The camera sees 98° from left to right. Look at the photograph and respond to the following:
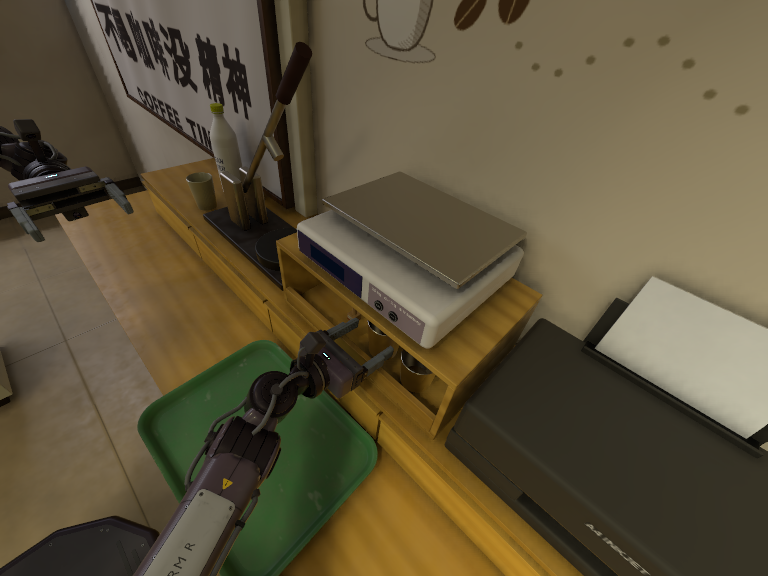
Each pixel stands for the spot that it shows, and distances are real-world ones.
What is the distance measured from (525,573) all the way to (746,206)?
591mm

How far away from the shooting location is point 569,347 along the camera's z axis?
1.861 ft

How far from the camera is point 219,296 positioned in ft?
3.230

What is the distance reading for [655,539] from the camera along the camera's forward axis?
1.217ft

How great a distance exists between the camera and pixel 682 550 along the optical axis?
36.6 centimetres

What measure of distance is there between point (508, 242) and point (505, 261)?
34 mm

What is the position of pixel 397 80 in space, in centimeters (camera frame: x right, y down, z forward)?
(2.7, -41.4, 66.8)

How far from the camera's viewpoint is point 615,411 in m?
0.485

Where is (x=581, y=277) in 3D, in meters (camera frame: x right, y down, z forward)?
(0.345, -0.018, 0.585)

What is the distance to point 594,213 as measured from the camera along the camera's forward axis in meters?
0.526

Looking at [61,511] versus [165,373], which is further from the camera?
[61,511]

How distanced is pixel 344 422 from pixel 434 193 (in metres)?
0.517

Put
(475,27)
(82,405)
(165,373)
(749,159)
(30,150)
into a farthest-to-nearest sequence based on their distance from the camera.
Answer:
(82,405)
(165,373)
(30,150)
(475,27)
(749,159)

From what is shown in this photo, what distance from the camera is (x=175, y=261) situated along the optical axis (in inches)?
42.55

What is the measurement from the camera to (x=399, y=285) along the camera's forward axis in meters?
0.491

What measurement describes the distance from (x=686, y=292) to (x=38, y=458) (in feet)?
6.688

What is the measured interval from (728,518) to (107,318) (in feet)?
7.757

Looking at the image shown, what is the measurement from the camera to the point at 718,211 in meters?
0.426

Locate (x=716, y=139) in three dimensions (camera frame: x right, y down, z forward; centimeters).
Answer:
(39.7, -17.7, 39.9)

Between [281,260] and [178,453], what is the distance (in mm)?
430

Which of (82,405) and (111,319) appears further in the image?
(111,319)

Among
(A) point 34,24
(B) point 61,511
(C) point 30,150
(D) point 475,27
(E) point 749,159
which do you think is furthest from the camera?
(A) point 34,24

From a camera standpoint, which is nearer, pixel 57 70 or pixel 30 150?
pixel 30 150
